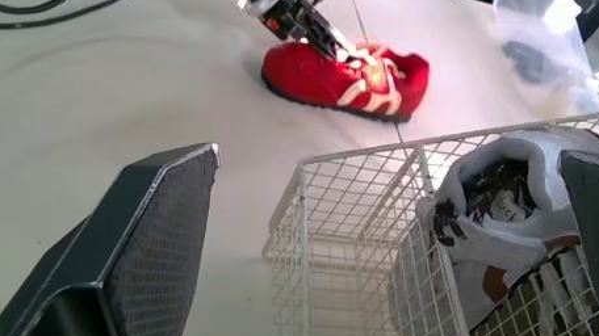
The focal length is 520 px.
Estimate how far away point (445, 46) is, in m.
0.700
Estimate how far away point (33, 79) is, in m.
0.397
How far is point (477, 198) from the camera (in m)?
0.257
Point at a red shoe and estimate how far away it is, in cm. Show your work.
Position in the image: (380, 84)
Opposite edges: (266, 58), (425, 92)
Size in the image = √((425 − 266)² + (92 − 58)²) = 163 px
True size ≈ 16.1 cm
Depth = focal length × true size ÷ size in the image = 520 × 16.1 ÷ 163 = 51.4 cm
